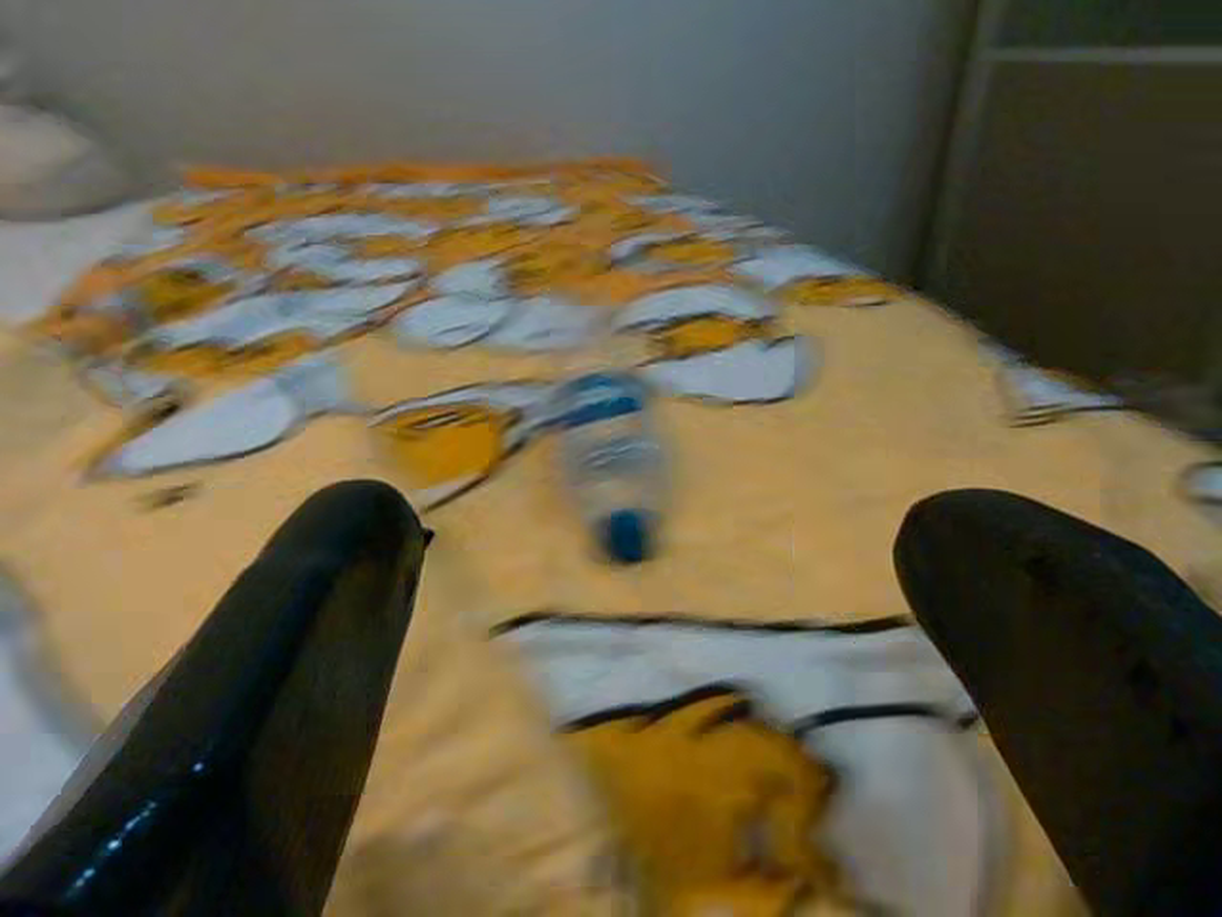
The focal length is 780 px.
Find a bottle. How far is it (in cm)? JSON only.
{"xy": [608, 444], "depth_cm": 42.2}
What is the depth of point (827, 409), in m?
0.501
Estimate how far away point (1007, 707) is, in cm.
8.4
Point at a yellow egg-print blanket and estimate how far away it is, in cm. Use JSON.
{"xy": [312, 329], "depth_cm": 65.2}
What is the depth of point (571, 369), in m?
0.559
